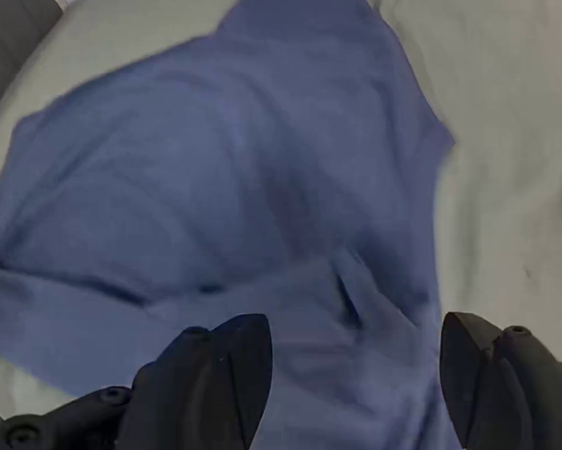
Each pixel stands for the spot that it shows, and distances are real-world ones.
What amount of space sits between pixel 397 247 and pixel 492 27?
0.845 feet

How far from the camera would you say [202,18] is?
39.2cm

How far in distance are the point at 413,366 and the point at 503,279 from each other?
0.076 meters

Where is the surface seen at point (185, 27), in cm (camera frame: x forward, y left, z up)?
(39.7, 15.0, 27.0)

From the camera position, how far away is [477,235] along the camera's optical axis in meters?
0.178

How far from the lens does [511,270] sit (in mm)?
162

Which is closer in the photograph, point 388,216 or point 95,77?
point 388,216

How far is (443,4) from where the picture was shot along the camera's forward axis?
26.4 centimetres

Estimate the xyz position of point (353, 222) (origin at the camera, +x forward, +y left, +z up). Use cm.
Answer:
(18.7, -4.2, 0.1)

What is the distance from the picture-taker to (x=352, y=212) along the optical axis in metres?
0.186

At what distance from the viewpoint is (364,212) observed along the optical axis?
184 mm

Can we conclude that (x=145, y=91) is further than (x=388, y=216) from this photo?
Yes

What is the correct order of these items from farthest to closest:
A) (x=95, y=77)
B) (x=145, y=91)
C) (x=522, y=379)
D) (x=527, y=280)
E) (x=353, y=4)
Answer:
(x=95, y=77), (x=145, y=91), (x=353, y=4), (x=527, y=280), (x=522, y=379)

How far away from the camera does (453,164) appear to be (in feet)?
0.655

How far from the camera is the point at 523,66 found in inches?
8.15

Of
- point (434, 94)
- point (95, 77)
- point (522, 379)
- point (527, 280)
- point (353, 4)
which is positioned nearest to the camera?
point (522, 379)

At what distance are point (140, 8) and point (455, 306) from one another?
0.686 metres

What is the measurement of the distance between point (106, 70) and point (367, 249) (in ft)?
1.569

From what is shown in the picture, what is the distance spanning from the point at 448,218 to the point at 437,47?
0.173 m

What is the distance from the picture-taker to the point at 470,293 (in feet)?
0.549

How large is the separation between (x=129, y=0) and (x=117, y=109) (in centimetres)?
42.0

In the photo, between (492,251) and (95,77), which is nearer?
(492,251)

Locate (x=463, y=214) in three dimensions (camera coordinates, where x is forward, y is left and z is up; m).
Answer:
(0.186, -0.116, 0.005)
